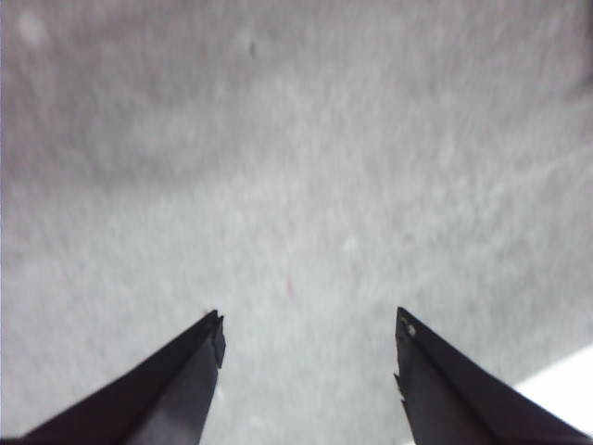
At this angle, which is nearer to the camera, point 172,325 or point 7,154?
point 7,154

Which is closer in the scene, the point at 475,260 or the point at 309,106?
the point at 309,106

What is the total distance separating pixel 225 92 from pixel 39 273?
11.4 cm

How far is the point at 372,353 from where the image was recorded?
0.249 metres

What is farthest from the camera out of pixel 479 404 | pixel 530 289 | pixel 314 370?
pixel 530 289

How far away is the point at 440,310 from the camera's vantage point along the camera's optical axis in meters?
0.252

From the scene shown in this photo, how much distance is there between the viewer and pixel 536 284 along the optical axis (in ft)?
0.870

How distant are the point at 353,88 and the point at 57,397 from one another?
0.676 ft

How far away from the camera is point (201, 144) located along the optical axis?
185 millimetres

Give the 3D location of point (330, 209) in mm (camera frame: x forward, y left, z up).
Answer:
(212, -11, 6)

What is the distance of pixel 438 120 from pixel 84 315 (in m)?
0.194

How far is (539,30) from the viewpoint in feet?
0.682

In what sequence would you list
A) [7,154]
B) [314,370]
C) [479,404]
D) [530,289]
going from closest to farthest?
[479,404], [7,154], [314,370], [530,289]

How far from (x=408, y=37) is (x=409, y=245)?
0.105 m

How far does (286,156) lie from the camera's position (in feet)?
0.645

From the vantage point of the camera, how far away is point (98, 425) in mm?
71

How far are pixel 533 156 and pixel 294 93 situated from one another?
0.455 ft

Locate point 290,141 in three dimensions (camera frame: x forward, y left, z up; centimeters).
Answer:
(19.5, 0.8, 3.7)

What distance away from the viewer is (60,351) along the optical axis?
20.0 cm

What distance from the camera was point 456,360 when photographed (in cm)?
9.7

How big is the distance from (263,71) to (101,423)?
14.8cm

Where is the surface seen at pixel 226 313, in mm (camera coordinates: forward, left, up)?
(216, 42, -47)
